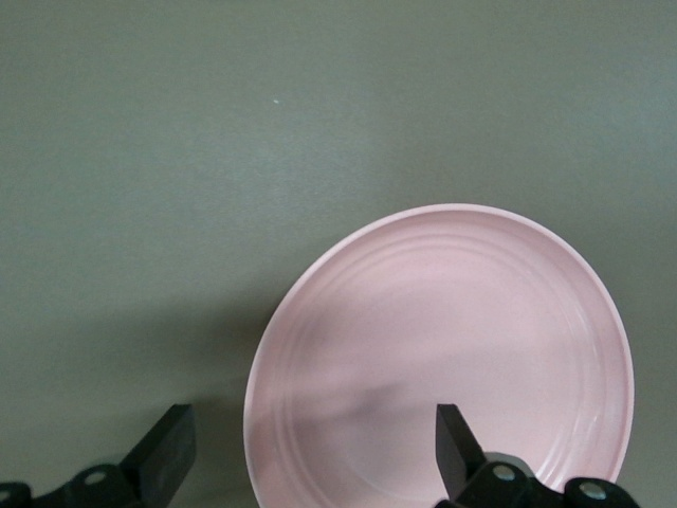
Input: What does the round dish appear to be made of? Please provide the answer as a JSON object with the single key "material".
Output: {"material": "plastic"}
Input: Now find how far point (541,110) is from the pink plate @ (455,349). [inches] Roughly is fine.
Output: 6 inches
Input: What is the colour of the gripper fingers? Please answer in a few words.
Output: Black.
Input: Do you think point (533,163) or point (18,428) is closer to the camera?
Output: Point (18,428)
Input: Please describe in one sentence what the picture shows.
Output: A round, pale pink plate rests on a plain grey-green surface, with two black gripper fingers visible at the bottom edge of the view.
Input: Check if point (174,130) is closer to camera than point (90,477). Return a boolean.
Output: False
